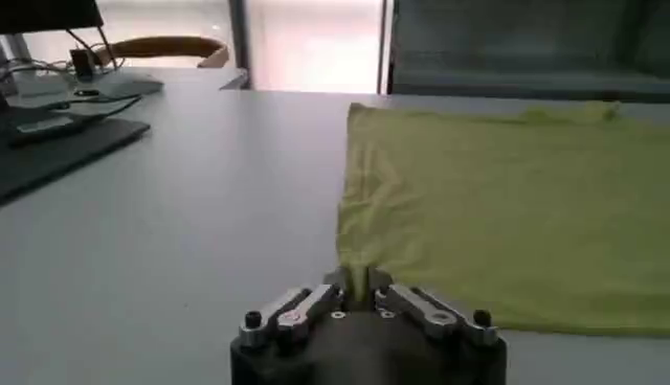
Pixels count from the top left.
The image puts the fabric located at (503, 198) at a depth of 318 mm.
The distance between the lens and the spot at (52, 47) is 1806 mm.
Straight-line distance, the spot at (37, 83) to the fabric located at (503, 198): 797 mm.
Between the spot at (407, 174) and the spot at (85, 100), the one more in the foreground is the spot at (407, 174).
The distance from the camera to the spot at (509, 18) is 1343 mm.
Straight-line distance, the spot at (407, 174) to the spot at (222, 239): 194 mm.
